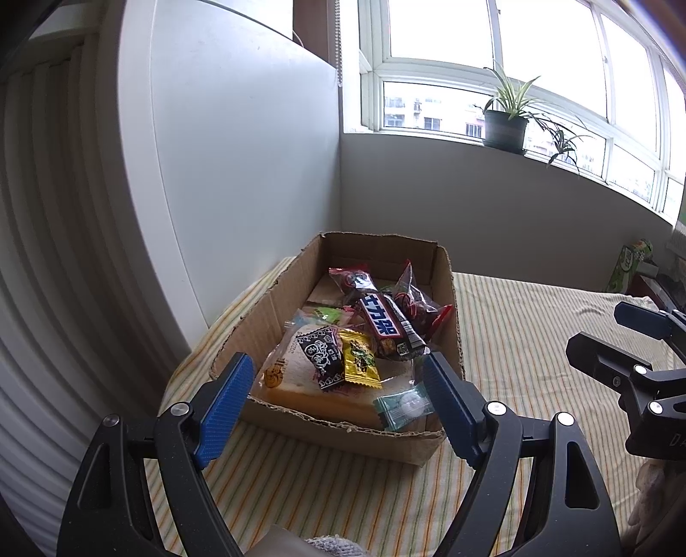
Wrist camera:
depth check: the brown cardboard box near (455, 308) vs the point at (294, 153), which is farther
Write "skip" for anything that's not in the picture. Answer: the point at (294, 153)
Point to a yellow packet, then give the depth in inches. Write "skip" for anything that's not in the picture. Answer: (359, 360), 7 in
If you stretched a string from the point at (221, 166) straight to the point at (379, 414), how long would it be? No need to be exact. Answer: approximately 11 in
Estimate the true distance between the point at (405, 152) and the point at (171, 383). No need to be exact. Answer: approximately 29 in
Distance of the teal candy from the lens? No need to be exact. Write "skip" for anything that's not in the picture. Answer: approximately 6 in
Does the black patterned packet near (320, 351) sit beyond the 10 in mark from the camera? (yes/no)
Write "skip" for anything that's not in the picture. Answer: no
